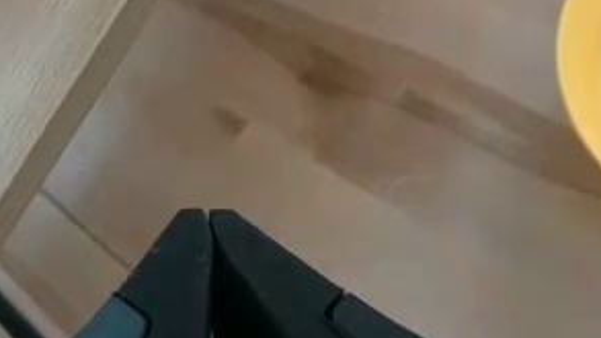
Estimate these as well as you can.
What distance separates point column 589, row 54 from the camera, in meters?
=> 0.233m.
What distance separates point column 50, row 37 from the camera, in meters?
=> 0.159m.
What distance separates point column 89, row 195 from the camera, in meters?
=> 0.320m.
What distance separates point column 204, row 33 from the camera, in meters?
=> 0.320m.
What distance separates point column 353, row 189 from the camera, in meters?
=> 0.279m.
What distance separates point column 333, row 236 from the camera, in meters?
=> 0.277m.
